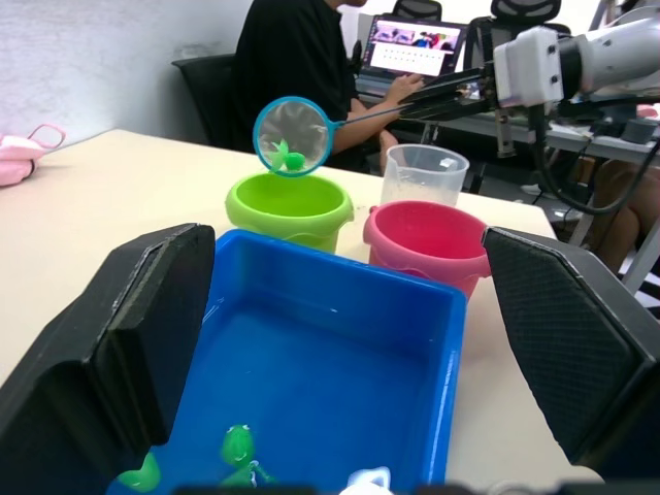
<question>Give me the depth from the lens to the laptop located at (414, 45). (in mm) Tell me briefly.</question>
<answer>That's 1355 millimetres.</answer>
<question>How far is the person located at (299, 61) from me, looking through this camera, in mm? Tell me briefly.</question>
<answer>It's 890 millimetres away.</answer>
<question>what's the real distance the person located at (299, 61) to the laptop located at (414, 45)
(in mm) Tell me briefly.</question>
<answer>About 644 millimetres, straight-line.</answer>
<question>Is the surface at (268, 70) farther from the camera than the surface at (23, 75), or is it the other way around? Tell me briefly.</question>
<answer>That would be the surface at (268, 70).</answer>
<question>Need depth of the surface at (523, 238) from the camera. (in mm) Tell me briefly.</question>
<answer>84 millimetres.</answer>
